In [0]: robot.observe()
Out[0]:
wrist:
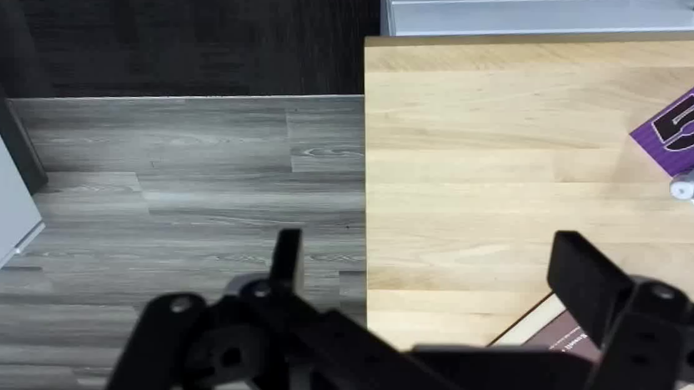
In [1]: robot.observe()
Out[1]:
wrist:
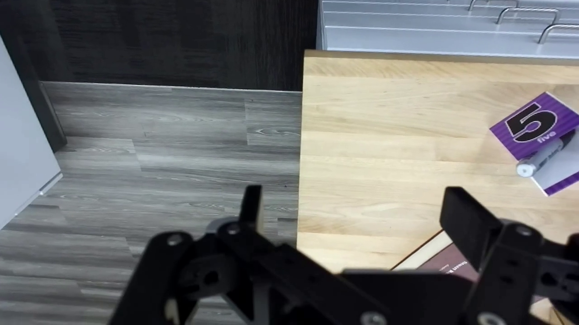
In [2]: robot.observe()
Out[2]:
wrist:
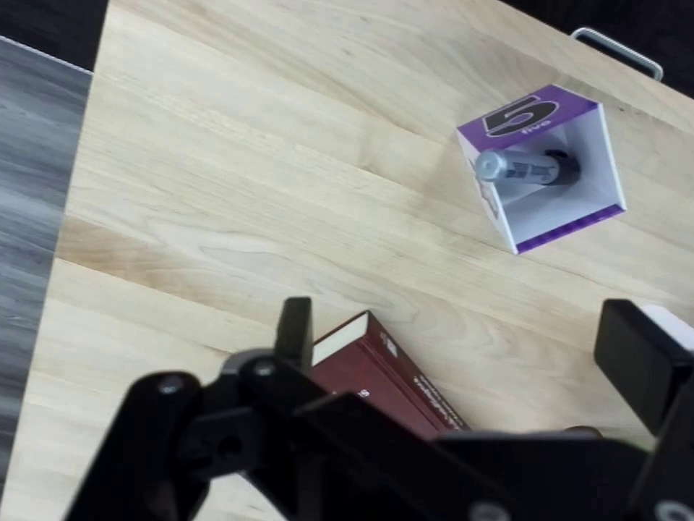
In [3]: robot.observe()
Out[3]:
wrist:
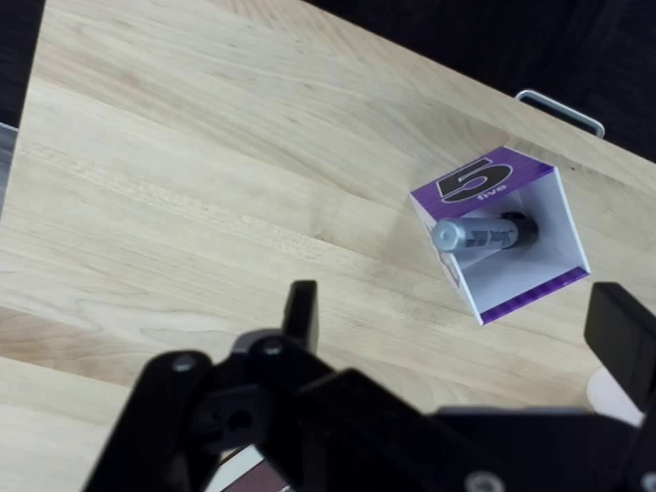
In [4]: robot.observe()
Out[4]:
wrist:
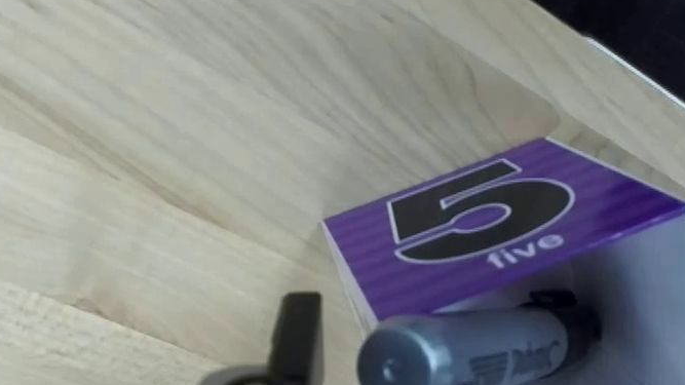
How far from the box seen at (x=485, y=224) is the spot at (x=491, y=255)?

19 millimeters.

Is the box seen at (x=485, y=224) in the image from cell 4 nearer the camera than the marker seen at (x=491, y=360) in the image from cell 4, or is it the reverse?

The marker.

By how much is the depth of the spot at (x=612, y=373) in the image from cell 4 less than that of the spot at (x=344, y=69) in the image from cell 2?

150 millimeters.

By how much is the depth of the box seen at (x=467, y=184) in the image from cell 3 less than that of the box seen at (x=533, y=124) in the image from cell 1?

82 millimeters.

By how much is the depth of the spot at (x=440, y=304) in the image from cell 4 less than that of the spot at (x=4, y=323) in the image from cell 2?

1316 millimeters.

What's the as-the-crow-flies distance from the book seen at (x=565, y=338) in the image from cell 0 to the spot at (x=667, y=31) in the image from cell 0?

365 millimeters.

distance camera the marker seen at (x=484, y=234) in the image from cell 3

299 millimeters.

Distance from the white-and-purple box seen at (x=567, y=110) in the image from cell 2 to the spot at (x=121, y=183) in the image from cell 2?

335 millimeters.

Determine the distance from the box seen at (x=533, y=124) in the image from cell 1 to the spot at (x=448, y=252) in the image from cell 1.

247 millimeters.

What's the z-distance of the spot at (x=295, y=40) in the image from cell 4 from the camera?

225 millimeters.

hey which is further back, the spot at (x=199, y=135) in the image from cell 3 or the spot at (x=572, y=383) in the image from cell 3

The spot at (x=572, y=383) in the image from cell 3.

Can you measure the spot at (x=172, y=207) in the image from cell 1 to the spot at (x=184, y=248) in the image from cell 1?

1794 millimeters.

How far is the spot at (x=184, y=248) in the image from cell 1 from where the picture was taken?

103 millimeters.

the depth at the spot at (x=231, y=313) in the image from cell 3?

399 millimeters.

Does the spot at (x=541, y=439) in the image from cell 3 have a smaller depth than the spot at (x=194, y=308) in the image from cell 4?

Yep.

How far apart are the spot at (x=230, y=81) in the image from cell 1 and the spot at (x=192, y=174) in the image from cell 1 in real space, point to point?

537 millimeters.

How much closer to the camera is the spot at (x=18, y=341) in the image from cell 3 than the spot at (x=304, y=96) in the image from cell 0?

970 millimeters.

